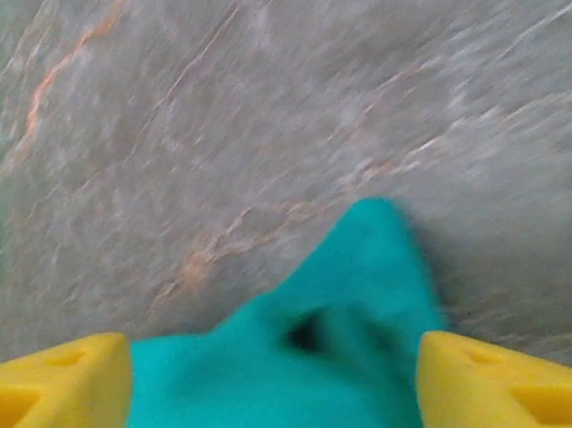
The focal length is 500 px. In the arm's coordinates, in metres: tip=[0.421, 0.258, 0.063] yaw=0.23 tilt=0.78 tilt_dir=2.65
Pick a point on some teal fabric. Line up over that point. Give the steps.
Teal fabric: pixel (297, 388)
Going straight down, the gripper lands at: (362, 315)
Error right in the picture: about -0.016 m
Error up in the picture: about -0.020 m
Picture right, in the arm's axes = (cos(yaw), sin(yaw)) = (cos(0.23), sin(0.23)) = (0.974, 0.228)
Picture up, in the arm's axes = (-sin(yaw), cos(yaw)) = (-0.228, 0.974)
Move = error right * picture right + error up * picture up = -0.016 * (0.974, 0.228) + (-0.020) * (-0.228, 0.974) = (-0.011, -0.023) m
Goal = tip + move = (0.421, 0.258) + (-0.011, -0.023) = (0.410, 0.235) m
Distance to move = sqrt((-0.011)^2 + (-0.023)^2) = 0.025 m
Lined up before the move (within 0.02 m)? 0.025 >= 0.02, so no
